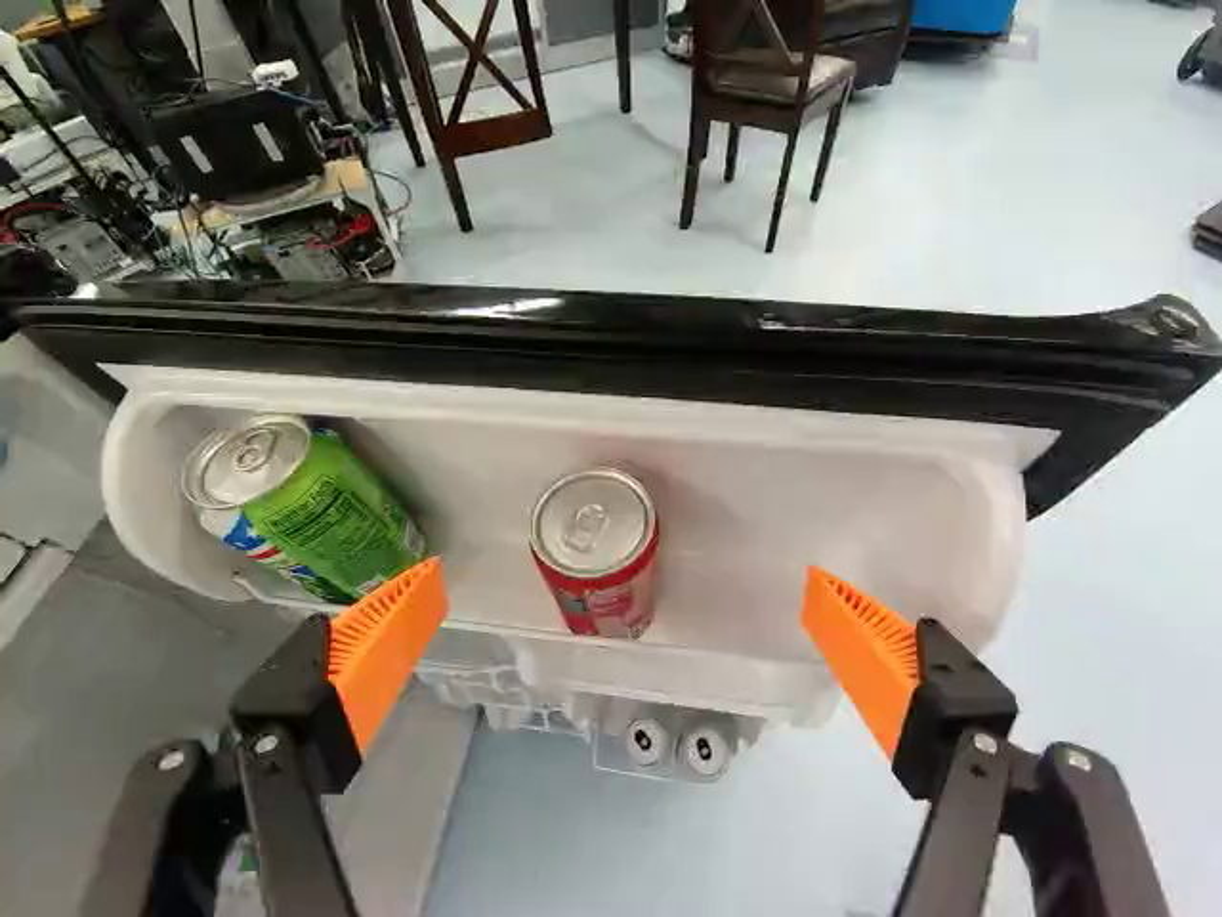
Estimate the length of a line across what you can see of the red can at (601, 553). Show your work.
True size ≈ 5.5 cm
Edge pixels: (533, 553), (655, 553)
Size in pixels = 655 - 533 = 122 px
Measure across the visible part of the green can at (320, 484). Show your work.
True size ≈ 5.7 cm
Edge pixels: (282, 549), (344, 444)
Size in pixels = √((344 - 282)² + (549 - 444)²) = 122 px
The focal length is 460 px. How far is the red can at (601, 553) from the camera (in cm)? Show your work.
Distance from the camera = focal length × true size / size in pixels = 460 × 5.5 / 122 = 20.7 cm
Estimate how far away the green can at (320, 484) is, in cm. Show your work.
Distance from the camera = focal length × true size / size in pixels = 460 × 5.7 / 122 = 21.5 cm
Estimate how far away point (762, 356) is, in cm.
16.7
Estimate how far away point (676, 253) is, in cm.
164.5
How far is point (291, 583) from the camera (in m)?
0.274
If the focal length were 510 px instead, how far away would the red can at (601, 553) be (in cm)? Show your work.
Distance from the camera = focal length × true size / size in pixels = 510 × 5.5 / 122 = 23.0 cm
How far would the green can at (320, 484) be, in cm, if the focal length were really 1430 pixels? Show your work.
Distance from the camera = focal length × true size / size in pixels = 1430 × 5.7 / 122 = 66.8 cm
